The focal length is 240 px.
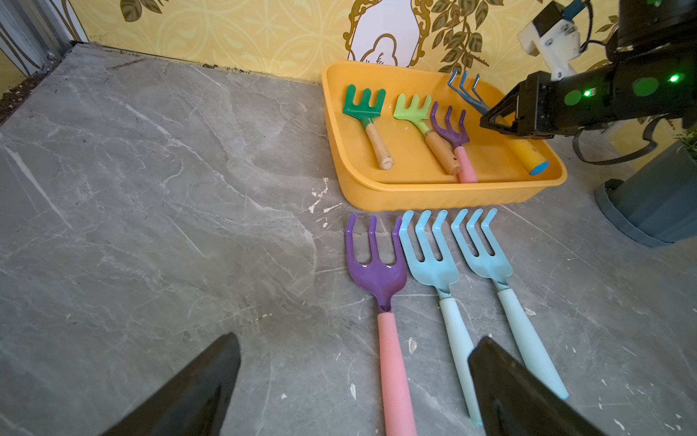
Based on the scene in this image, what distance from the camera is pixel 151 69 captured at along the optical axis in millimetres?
376

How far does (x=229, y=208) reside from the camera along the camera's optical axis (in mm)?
285

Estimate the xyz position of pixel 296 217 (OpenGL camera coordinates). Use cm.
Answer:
(-6.6, -0.7, -29.9)

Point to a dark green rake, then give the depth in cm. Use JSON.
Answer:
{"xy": [364, 109], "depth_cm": 42.7}

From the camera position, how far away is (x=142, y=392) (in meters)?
0.19

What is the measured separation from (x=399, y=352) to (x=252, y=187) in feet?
0.79

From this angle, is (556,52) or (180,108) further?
(180,108)

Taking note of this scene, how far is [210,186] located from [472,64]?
1.788ft

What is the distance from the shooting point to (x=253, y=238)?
27.2 cm

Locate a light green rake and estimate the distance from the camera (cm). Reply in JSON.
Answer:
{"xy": [413, 111], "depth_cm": 45.4}

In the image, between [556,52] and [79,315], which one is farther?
[556,52]

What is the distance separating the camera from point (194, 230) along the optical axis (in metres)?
0.26

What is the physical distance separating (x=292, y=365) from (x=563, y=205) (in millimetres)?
504

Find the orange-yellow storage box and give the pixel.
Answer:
[434,189]

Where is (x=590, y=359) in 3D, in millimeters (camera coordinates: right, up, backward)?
(283, -164, -287)

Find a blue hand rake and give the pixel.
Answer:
(476,103)

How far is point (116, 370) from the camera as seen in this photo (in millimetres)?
191

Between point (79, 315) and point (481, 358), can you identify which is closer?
point (481, 358)

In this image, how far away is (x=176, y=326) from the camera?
0.21 metres

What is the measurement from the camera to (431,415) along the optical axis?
0.22m

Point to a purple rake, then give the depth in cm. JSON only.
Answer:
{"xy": [449, 132], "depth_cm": 44.7}

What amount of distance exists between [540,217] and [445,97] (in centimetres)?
25.7
